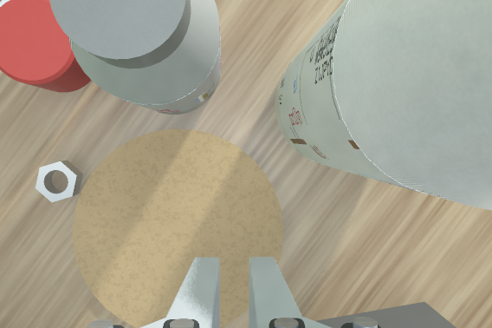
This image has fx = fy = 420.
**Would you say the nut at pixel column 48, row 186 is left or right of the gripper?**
left

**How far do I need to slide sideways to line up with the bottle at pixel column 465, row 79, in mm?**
right by 31 mm

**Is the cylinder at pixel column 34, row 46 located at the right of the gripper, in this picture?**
no

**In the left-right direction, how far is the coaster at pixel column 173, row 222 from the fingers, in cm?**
left by 2.8 cm

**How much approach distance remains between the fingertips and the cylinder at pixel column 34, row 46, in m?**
about 0.029 m

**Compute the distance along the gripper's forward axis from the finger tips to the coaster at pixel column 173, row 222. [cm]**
about 5.8 cm

